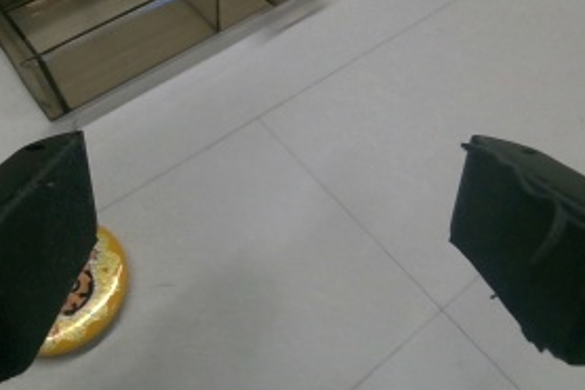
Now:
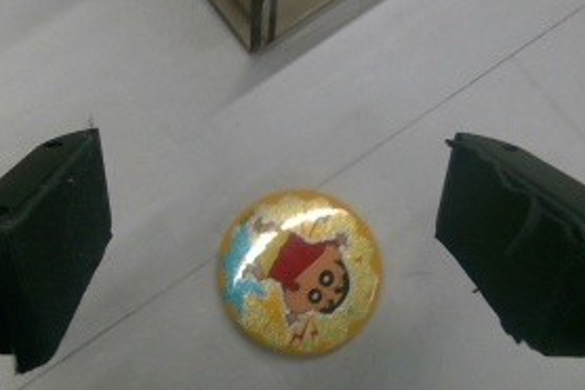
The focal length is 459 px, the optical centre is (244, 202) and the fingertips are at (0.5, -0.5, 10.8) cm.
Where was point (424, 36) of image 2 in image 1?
[191, 106]
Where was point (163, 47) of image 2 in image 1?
out of view
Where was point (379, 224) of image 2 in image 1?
[135, 245]
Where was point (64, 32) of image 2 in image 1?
out of view
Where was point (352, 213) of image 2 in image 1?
[109, 236]
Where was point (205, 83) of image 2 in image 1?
[10, 142]
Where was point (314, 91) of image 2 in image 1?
[98, 146]
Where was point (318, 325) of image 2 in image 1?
[61, 326]
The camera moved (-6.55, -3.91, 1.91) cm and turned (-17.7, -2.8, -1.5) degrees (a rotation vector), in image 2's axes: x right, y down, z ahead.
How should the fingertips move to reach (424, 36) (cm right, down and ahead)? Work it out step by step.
Match in image 1: (191, 106)
Lens distortion: small
With the camera's turn undone = (191, 106) rotated by (17.7, 2.8, 1.5) degrees = (213, -58)
Disparity in x = 213 - 424 = -211 px
Pixels from centre = 213 - 244 = -31 px
Depth = (focal length · move right - pixels from centre · move ahead) / disparity = (459 · (-6.55) - (-31) · 1.91) / (-211) = (-3006.45 - (-59.21)) / (-211) = -2947.24 / (-211) = 14.0 cm
Right of the camera = (x - centre x) · depth / focal length = (424 - 244) · 14.0 / 459 = 5.5 cm
Down from the camera = (y - centre y) · depth / focal length = (36 - 202) · 14.0 / 459 = -5.1 cm
Offset = (right, down, depth) - fingertips = (5.5, -5.1, 14.0) - (0.5, -0.5, 10.8) = (5.0, -4.6, 3.2) cm
Between the fingers? no
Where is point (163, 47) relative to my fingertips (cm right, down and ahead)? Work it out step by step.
Match in image 1: out of view, so can't triangulate
Depth by eye ≈ 14.1 cm
Right of the camera = (x - centre x) · depth / focal length = (163 - 244) · 14.1 / 459 = -2.5 cm
Down from the camera = (y - centre y) · depth / focal length = (47 - 202) · 14.1 / 459 = -4.8 cm
Offset = (right, down, depth) - fingertips = (-2.5, -4.8, 14.1) - (0.5, -0.5, 10.8) = (-3.0, -4.3, 3.3) cm
Between the fingers? no
